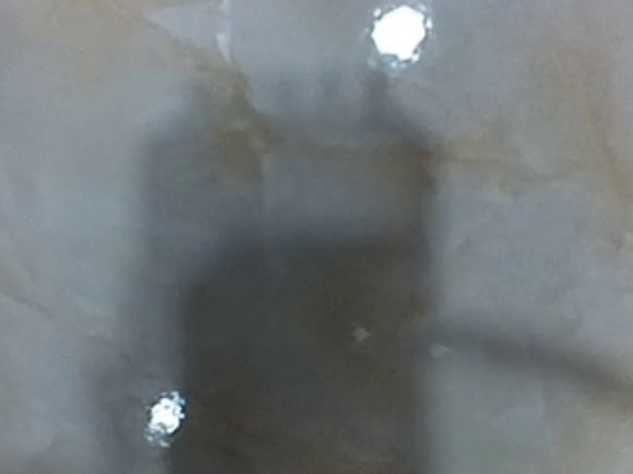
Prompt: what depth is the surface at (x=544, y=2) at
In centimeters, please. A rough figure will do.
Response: 7 centimeters

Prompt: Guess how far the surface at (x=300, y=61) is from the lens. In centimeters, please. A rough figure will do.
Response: 8 centimeters

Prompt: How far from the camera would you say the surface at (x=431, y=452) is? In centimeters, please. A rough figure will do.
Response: 8 centimeters

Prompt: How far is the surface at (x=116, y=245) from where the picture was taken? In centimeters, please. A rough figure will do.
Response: 8 centimeters

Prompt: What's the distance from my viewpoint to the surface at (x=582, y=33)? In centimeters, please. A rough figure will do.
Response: 7 centimeters

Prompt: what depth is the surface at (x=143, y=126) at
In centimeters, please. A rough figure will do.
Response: 8 centimeters

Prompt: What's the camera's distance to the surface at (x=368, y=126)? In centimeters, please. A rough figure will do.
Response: 8 centimeters

